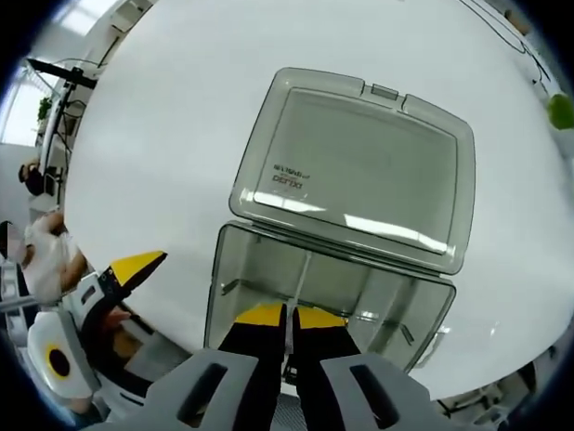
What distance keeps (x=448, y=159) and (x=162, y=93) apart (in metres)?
0.316

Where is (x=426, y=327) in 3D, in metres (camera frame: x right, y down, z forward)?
(0.099, 0.079, 0.096)

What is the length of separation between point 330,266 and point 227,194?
0.103 meters

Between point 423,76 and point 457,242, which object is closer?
point 457,242

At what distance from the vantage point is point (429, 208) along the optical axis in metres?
0.107

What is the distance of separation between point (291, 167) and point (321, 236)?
4.8 cm

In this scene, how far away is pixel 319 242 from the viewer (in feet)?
0.346

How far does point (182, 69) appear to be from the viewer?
0.175 meters

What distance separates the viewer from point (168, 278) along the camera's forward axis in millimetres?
181

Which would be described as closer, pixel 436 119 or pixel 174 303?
pixel 436 119

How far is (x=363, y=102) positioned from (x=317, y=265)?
127mm

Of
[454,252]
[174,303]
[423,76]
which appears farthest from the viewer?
[174,303]

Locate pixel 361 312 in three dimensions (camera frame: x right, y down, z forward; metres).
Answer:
(0.062, 0.081, 0.141)

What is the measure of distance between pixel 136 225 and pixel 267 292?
17.9 centimetres

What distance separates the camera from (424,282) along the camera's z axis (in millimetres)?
124

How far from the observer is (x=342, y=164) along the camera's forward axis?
119 millimetres

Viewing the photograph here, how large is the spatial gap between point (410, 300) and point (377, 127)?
14.0cm

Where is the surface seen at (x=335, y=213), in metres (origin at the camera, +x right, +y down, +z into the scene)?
(0.030, -0.001, 0.117)

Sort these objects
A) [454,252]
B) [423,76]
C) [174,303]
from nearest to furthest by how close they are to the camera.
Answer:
[454,252]
[423,76]
[174,303]

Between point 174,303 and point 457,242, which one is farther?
point 174,303

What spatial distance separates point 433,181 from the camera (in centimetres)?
10.7

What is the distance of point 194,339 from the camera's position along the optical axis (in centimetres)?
17.9

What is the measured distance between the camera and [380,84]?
0.434 ft
